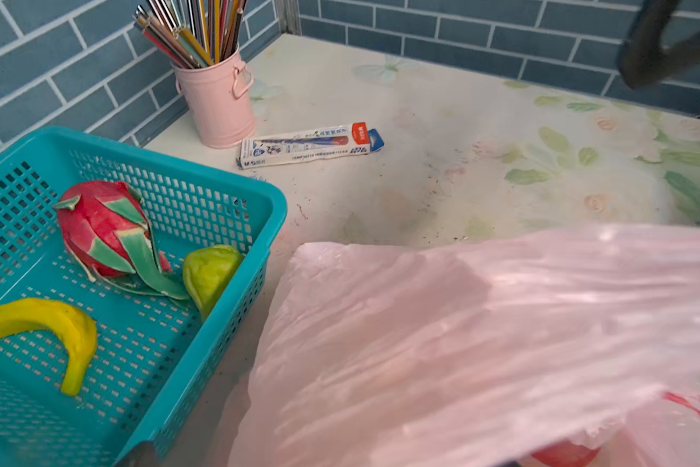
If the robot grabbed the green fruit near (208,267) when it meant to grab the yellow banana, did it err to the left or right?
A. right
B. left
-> A
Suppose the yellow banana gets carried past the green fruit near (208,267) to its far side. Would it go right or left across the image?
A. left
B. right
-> B
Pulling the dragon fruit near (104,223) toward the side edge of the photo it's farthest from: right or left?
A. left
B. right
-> B
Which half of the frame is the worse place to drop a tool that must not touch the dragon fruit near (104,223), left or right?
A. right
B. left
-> B
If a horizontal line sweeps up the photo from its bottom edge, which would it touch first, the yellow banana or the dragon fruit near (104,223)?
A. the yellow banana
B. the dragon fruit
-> A
